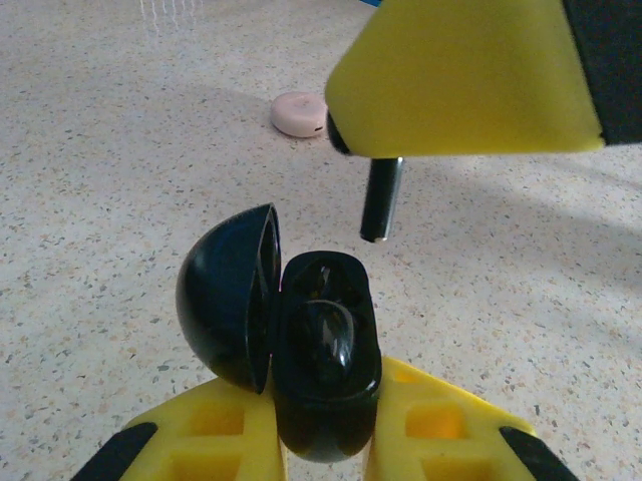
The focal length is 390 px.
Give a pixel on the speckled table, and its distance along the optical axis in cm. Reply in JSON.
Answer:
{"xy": [120, 180], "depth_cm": 26.0}

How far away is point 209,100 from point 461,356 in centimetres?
28.7

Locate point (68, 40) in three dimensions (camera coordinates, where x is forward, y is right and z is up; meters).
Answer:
(0.378, -0.247, 0.195)

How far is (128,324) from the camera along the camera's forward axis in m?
0.193

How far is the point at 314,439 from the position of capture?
66 mm

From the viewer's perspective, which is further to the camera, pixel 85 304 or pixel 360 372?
pixel 85 304

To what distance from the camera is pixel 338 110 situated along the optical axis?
0.067 meters

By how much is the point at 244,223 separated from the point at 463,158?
30.8 centimetres

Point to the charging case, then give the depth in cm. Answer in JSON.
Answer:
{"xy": [326, 351], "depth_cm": 6.4}

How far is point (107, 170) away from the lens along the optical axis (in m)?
0.264

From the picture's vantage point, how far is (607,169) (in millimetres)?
369

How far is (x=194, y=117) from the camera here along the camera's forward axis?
32.1cm

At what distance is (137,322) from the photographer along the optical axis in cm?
19.4

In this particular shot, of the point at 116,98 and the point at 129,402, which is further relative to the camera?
the point at 116,98

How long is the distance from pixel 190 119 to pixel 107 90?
0.264ft

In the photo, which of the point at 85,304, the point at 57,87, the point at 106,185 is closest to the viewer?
the point at 85,304

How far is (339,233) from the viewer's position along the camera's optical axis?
0.258 meters

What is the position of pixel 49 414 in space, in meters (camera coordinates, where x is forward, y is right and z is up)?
(0.161, -0.113, -0.073)

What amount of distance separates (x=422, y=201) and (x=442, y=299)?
87 millimetres
